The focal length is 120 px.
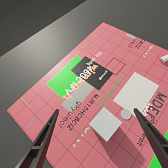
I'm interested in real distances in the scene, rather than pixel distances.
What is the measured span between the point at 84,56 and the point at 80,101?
135 millimetres

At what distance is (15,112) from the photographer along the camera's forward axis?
29.7cm

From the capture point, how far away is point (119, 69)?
0.313m

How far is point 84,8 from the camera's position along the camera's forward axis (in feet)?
1.509

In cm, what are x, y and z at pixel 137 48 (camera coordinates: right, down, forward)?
(15.3, -10.2, 33.7)

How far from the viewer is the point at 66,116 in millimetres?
276

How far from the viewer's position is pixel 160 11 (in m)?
0.402

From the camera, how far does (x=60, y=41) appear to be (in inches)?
15.47

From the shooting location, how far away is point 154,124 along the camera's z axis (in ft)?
0.801

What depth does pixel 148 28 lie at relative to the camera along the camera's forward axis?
372 mm

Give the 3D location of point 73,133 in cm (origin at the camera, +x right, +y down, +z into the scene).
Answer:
(-2.2, 10.4, 25.8)

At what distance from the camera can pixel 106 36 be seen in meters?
0.374

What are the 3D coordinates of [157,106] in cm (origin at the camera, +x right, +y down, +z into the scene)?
(16.2, 4.8, 26.0)
